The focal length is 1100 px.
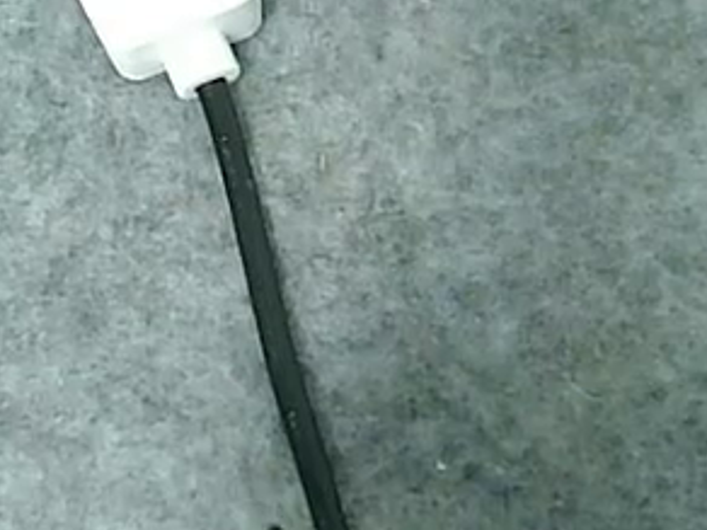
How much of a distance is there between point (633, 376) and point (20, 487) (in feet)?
0.337

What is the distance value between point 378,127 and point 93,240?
0.169 ft

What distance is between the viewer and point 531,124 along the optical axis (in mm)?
190

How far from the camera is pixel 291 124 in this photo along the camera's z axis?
7.43 inches

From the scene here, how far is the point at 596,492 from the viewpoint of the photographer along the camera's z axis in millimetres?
179

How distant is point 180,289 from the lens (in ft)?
0.604

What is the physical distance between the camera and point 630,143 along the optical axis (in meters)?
0.190

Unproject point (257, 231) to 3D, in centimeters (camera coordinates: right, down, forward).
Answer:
(-1.6, -0.5, 18.2)

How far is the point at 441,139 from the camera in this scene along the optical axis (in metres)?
0.189

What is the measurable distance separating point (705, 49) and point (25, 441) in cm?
13.3

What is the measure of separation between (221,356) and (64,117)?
0.048 m

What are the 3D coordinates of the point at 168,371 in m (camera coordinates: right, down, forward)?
(-0.031, 0.018, 0.182)

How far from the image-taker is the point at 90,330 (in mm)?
183

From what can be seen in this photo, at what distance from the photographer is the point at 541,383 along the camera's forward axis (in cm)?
18.1
